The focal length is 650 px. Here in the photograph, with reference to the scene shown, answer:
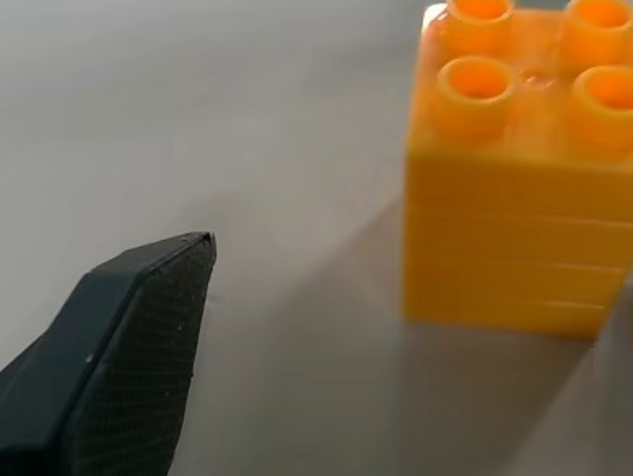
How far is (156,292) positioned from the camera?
0.08m

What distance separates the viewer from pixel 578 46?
7.9 centimetres

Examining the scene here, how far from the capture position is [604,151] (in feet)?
0.24

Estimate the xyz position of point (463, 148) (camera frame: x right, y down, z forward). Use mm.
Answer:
(18, -11, 77)

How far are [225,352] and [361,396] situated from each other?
0.076ft

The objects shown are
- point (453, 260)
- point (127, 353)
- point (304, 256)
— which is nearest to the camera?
point (127, 353)

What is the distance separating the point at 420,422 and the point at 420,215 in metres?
0.03

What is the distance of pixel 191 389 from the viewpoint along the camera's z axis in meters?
0.10

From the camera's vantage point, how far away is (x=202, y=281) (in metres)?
0.10

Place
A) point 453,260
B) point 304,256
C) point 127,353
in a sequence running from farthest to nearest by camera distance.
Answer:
point 304,256, point 453,260, point 127,353

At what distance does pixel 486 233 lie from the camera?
0.09 m

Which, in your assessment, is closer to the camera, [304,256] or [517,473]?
[517,473]

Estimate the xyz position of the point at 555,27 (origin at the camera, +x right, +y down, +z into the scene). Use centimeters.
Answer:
(3.4, -3.0, 8.8)

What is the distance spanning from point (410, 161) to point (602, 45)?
29 mm

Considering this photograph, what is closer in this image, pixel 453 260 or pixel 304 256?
pixel 453 260

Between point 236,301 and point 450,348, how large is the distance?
0.119 feet

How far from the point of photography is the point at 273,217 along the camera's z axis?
0.400 feet

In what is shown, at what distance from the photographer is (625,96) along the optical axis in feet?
0.24

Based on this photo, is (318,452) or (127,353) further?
(318,452)

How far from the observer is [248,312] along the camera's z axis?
4.30 inches

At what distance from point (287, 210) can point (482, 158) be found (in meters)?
0.05

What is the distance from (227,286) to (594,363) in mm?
61

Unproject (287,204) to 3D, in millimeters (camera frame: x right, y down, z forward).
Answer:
(-5, -6, 123)
